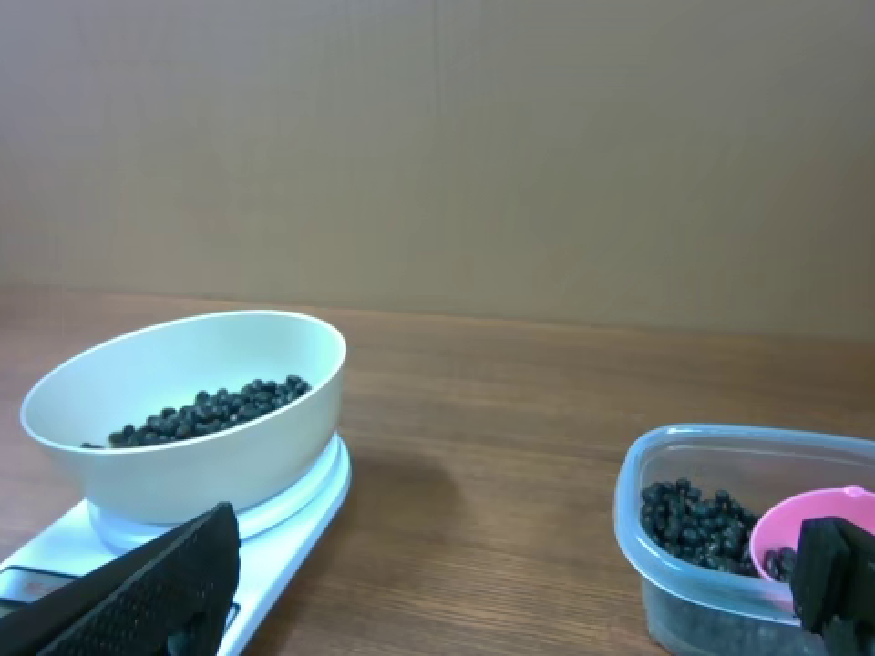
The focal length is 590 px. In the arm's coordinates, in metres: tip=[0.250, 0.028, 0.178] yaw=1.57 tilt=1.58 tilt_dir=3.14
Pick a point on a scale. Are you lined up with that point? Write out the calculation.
Scale: at (92, 536)
Spot straight below the gripper: below the picture
Error right in the picture ≈ -0.242 m
Error up in the picture ≈ 0.175 m
Picture right, in the arm's axes = (cos(yaw), sin(yaw)) = (cos(1.57), sin(1.57)) = (0.001, 1.000)
Picture up, in the arm's axes = (-sin(yaw), cos(yaw)) = (-1.000, 0.001)
Move = error right × picture right + error up × picture up = -0.242 × (0.001, 1.000) + 0.175 × (-1.000, 0.001) = (-0.175, -0.242) m
Goal = tip + move = (0.250, 0.028) + (-0.175, -0.242) = (0.075, -0.214) m
Length of the move = √((-0.175)² + (-0.242)²) = 0.299 m
Lined up (within 0.02 m)? 0.299 ≥ 0.02, so no
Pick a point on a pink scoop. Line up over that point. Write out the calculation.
Pink scoop: at (850, 503)
Spot straight below the gripper: below the picture
Error right in the picture ≈ 0.154 m
Error up in the picture ≈ 0.150 m
Picture right, in the arm's axes = (cos(yaw), sin(yaw)) = (cos(1.57), sin(1.57)) = (0.001, 1.000)
Picture up, in the arm's axes = (-sin(yaw), cos(yaw)) = (-1.000, 0.001)
Move = error right × picture right + error up × picture up = 0.154 × (0.001, 1.000) + 0.150 × (-1.000, 0.001) = (-0.150, 0.154) m
Goal = tip + move = (0.250, 0.028) + (-0.150, 0.154) = (0.100, 0.182) m
Length of the move = √((-0.150)² + 0.154²) = 0.215 m
Lined up before the move (within 0.02 m)? 0.215 ≥ 0.02, so no
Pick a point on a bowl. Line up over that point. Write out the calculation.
Bowl: at (157, 483)
Spot straight below the gripper: below the picture
Error right in the picture ≈ -0.176 m
Error up in the picture ≈ 0.151 m
Picture right, in the arm's axes = (cos(yaw), sin(yaw)) = (cos(1.57), sin(1.57)) = (0.001, 1.000)
Picture up, in the arm's axes = (-sin(yaw), cos(yaw)) = (-1.000, 0.001)
Move = error right × picture right + error up × picture up = -0.176 × (0.001, 1.000) + 0.151 × (-1.000, 0.001) = (-0.151, -0.176) m
Goal = tip + move = (0.250, 0.028) + (-0.151, -0.176) = (0.099, -0.148) m
Length of the move = √((-0.151)² + (-0.176)²) = 0.232 m
Lined up before the move (within 0.02 m)? 0.232 ≥ 0.02, so no
